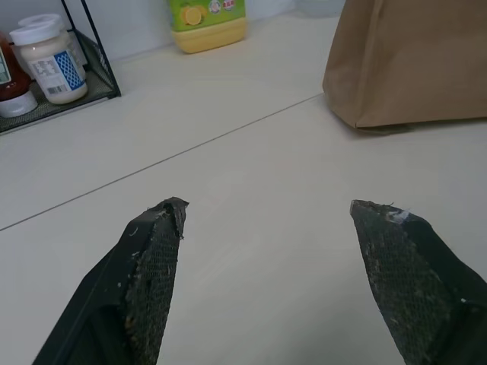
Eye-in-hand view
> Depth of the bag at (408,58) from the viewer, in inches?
9.4 in
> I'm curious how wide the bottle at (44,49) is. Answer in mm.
58 mm
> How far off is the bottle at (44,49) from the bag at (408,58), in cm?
43.3 cm
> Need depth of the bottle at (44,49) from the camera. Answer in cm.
39.4 cm
